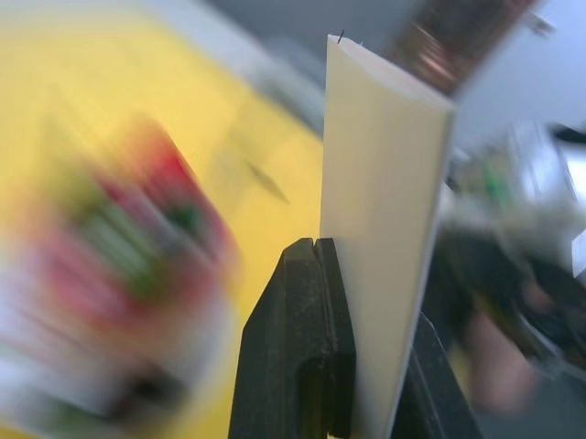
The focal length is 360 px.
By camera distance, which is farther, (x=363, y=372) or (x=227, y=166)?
(x=227, y=166)

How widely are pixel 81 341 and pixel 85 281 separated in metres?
0.026

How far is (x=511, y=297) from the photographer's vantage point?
6.79 inches

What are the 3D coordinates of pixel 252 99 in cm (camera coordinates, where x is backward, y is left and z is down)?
(-45.4, 5.0, -14.5)

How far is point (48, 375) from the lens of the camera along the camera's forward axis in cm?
13.6

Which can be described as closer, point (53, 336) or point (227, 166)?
point (53, 336)

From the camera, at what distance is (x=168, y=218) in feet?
0.466

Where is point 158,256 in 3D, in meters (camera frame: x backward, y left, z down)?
(-0.138, 0.051, 0.016)

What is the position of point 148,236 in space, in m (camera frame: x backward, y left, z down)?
(-0.135, 0.054, 0.008)

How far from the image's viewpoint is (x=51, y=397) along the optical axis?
0.443 feet

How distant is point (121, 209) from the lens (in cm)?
13.0

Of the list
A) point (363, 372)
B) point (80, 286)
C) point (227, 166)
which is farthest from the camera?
point (227, 166)

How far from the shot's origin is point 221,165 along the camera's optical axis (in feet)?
1.049

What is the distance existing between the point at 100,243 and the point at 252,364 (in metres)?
0.088

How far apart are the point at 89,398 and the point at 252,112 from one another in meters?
0.348

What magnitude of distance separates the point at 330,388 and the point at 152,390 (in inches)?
5.03

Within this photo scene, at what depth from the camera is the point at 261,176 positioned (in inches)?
13.25

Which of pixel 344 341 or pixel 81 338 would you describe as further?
pixel 81 338

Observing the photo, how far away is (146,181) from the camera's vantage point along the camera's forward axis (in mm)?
139

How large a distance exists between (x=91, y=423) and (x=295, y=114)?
1.289 ft

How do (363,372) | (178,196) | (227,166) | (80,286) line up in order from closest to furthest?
(363,372) → (80,286) → (178,196) → (227,166)

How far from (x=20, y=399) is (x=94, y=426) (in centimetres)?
2.8

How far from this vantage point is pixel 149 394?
0.508 feet
